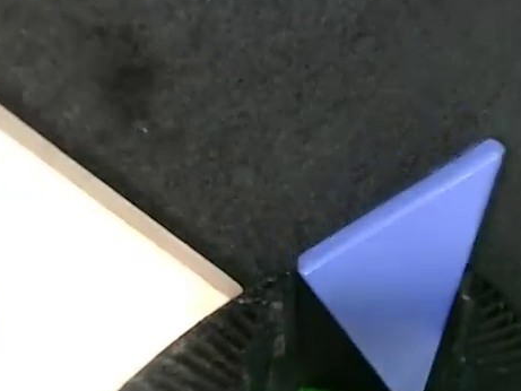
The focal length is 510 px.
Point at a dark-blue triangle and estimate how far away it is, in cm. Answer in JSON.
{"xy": [387, 275], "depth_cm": 11.4}
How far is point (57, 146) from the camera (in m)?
0.104
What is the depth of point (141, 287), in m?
0.115
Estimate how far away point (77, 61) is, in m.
0.098
